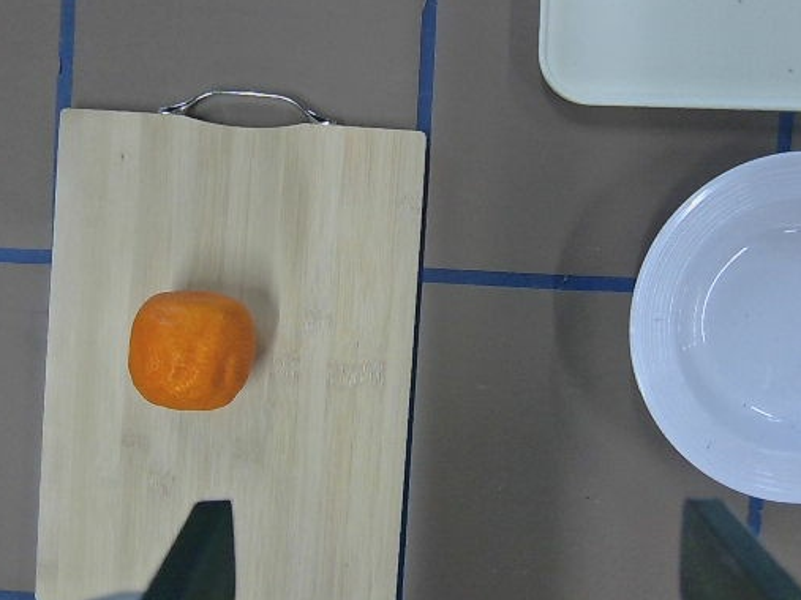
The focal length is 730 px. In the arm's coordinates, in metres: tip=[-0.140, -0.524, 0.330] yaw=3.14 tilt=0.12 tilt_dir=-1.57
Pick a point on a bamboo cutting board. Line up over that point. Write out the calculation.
Bamboo cutting board: at (294, 220)
Going straight down, the gripper lands at: (415, 350)
Gap right in the image ≈ -0.078 m
Gap up in the image ≈ 0.090 m
Image right, in the arm's axes = (cos(yaw), sin(yaw)) = (cos(3.14), sin(3.14)) = (-1.000, 0.002)
Image up, in the arm's axes = (-sin(yaw), cos(yaw)) = (-0.002, -1.000)
Move = gap right × image right + gap up × image up = -0.078 × (-1.000, 0.002) + 0.090 × (-0.002, -1.000) = (0.078, -0.090) m
New position = tip + move = (-0.140, -0.524) + (0.078, -0.090) = (-0.062, -0.614) m
Length of the move = √(0.078² + (-0.090)²) = 0.119 m
Already lined up (within 0.02 m)? 0.119 ≥ 0.02, so no
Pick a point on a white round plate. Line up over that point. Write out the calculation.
White round plate: at (760, 321)
Going straight down, the gripper lands at: (415, 350)
Gap right in the image ≈ 0.230 m
Gap up in the image ≈ 0.015 m
Image right, in the arm's axes = (cos(yaw), sin(yaw)) = (cos(3.14), sin(3.14)) = (-1.000, 0.002)
Image up, in the arm's axes = (-sin(yaw), cos(yaw)) = (-0.002, -1.000)
Move = gap right × image right + gap up × image up = 0.230 × (-1.000, 0.002) + 0.015 × (-0.002, -1.000) = (-0.230, -0.015) m
New position = tip + move = (-0.140, -0.524) + (-0.230, -0.015) = (-0.370, -0.539) m
Length of the move = √((-0.230)² + (-0.015)²) = 0.230 m
Already lined up (within 0.02 m)? 0.230 ≥ 0.02, so no
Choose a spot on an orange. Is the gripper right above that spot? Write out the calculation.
Orange: at (191, 349)
Going straight down, the gripper lands at: (415, 350)
Gap right in the image ≈ -0.129 m
Gap up in the image ≈ 0.012 m
Image right, in the arm's axes = (cos(yaw), sin(yaw)) = (cos(3.14), sin(3.14)) = (-1.000, 0.002)
Image up, in the arm's axes = (-sin(yaw), cos(yaw)) = (-0.002, -1.000)
Move = gap right × image right + gap up × image up = -0.129 × (-1.000, 0.002) + 0.012 × (-0.002, -1.000) = (0.129, -0.012) m
New position = tip + move = (-0.140, -0.524) + (0.129, -0.012) = (-0.011, -0.536) m
Length of the move = √(0.129² + (-0.012)²) = 0.130 m
Lined up (within 0.02 m)? 0.130 ≥ 0.02, so no
